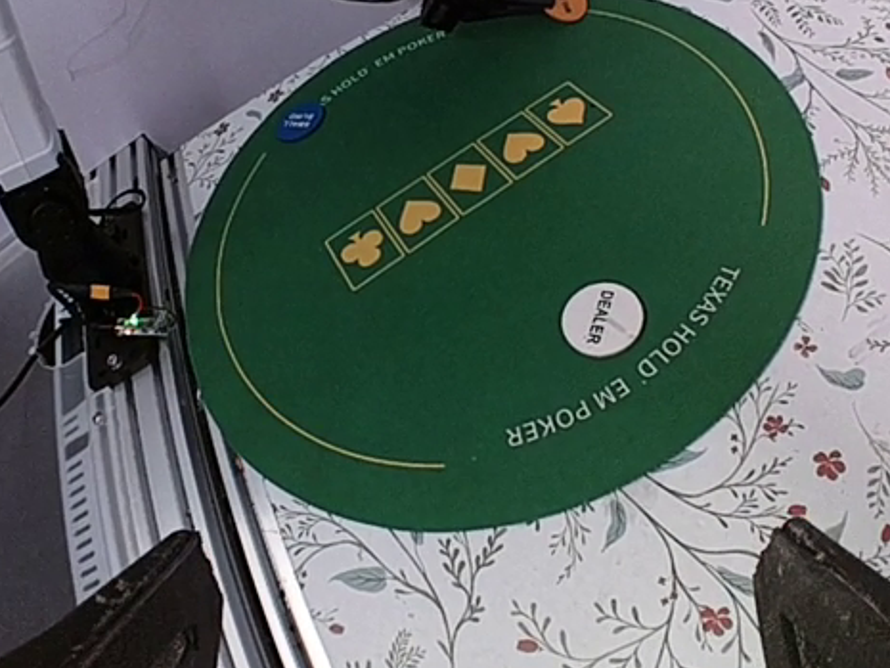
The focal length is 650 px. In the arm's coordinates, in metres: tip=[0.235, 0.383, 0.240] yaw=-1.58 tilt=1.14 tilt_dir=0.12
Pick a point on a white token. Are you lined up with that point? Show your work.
White token: at (601, 316)
Spot straight below the gripper: (620, 642)
Gap right in the picture: about 0.009 m, after correcting for the viewing angle (in raw pixels, the point is left of the landing spot)
Gap up in the picture: about 0.178 m
Picture right, in the arm's axes = (cos(yaw), sin(yaw)) = (cos(-1.58), sin(-1.58)) = (-0.009, -1.000)
Picture up, in the arm's axes = (-sin(yaw), cos(yaw)) = (1.000, -0.009)
Move = gap right * picture right + gap up * picture up = 0.009 * (-0.009, -1.000) + 0.178 * (1.000, -0.009) = (0.178, -0.011) m
New position = tip + move = (0.235, 0.383) + (0.178, -0.011) = (0.413, 0.372) m
Distance to move = sqrt(0.178^2 + (-0.011)^2) = 0.178 m
Lined up (within 0.02 m)? 0.178 >= 0.02, so no
